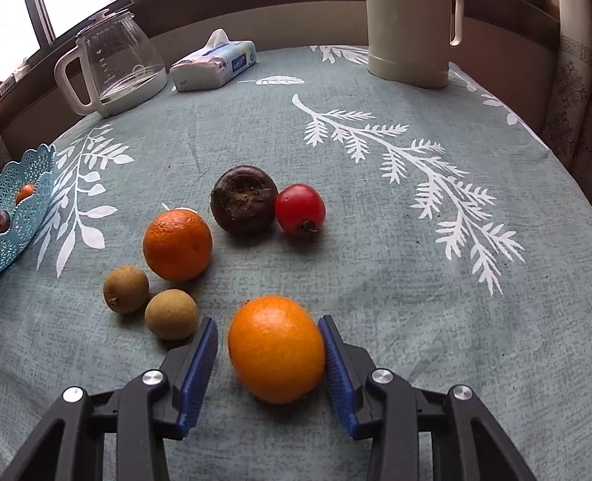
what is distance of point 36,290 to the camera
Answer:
5.9 inches
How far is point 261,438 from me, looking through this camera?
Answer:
3.6 inches
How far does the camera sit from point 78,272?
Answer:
6.3 inches
